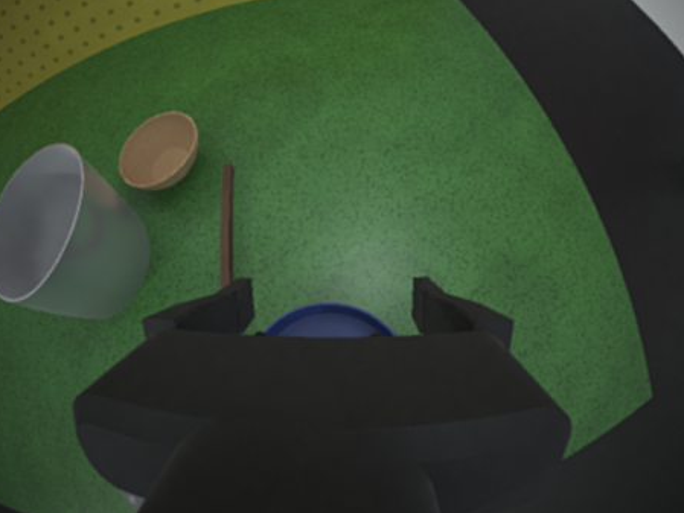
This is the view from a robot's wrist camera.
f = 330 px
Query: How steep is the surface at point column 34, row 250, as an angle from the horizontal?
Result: 86 degrees
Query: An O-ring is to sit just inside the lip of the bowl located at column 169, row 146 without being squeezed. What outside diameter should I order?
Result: 3.7 inches
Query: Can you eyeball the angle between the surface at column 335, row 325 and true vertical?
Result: 90 degrees
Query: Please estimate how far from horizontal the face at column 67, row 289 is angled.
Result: 89 degrees
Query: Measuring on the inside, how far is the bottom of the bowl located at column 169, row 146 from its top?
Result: 1.5 inches
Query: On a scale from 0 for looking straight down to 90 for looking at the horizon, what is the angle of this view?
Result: 17 degrees
